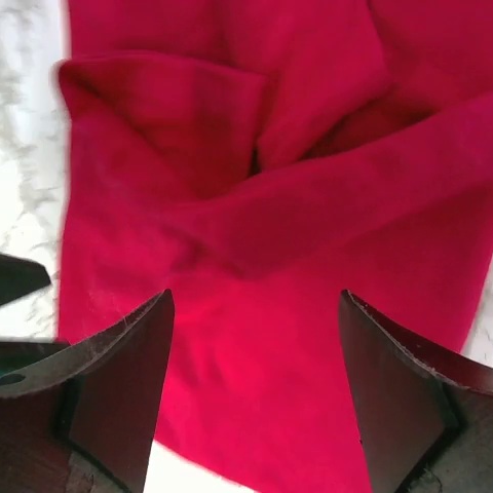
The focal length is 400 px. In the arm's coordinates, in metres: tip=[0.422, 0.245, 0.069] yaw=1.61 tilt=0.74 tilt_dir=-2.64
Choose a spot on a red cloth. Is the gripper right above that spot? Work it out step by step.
Red cloth: pixel (381, 112)
Where the gripper would land: (290, 272)
Offset right in the picture ≈ 0.038 m
Offset up in the picture ≈ 0.070 m
Picture right, in the arm's axes = (cos(yaw), sin(yaw)) = (cos(1.61), sin(1.61)) = (-0.039, 0.999)
Picture up, in the arm's axes = (-sin(yaw), cos(yaw)) = (-0.999, -0.039)
Move = offset right · picture right + offset up · picture up = 0.038 · (-0.039, 0.999) + 0.070 · (-0.999, -0.039) = (-0.071, 0.035) m
New position = tip + move = (0.422, 0.245) + (-0.071, 0.035) = (0.351, 0.280) m
Distance to move = √((-0.071)² + 0.035²) = 0.079 m
Lined up (within 0.02 m)? 0.079 ≥ 0.02, so no
